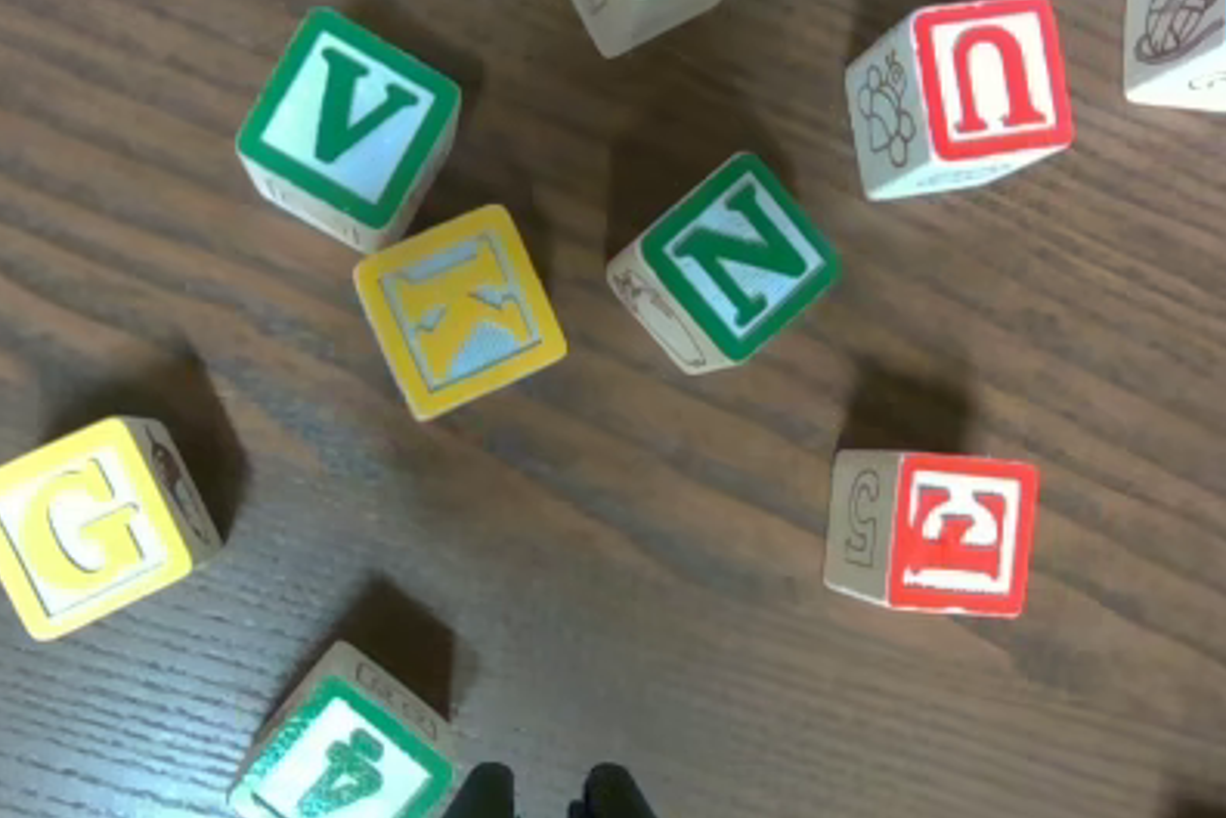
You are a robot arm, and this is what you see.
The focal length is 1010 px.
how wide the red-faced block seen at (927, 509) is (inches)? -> 1.5
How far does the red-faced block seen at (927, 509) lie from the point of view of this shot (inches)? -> 7.5
